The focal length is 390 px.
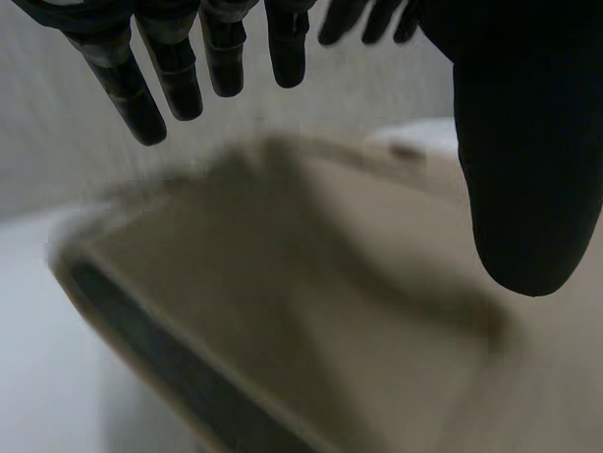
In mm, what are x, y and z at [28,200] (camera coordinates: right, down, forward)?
(-388, -36, 543)

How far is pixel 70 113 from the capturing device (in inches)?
21.29

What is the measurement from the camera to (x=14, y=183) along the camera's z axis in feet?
1.74

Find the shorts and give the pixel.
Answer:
(309, 314)

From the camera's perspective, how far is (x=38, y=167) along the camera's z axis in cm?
53.9

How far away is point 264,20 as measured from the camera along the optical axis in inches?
25.18

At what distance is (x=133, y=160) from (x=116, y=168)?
1.08 inches

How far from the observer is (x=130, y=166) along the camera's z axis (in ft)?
1.97

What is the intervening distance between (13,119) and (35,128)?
2.6cm

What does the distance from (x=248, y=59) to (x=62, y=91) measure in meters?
0.28

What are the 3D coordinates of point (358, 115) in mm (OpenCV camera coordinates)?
(118, -228, 793)

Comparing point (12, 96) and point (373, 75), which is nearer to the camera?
point (12, 96)

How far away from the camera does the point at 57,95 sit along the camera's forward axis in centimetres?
52.7

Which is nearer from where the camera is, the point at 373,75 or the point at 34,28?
the point at 34,28

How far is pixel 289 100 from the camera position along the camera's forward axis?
70.6 cm

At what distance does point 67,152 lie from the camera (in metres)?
0.55

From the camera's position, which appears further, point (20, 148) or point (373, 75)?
point (373, 75)

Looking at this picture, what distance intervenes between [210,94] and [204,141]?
3.02 inches
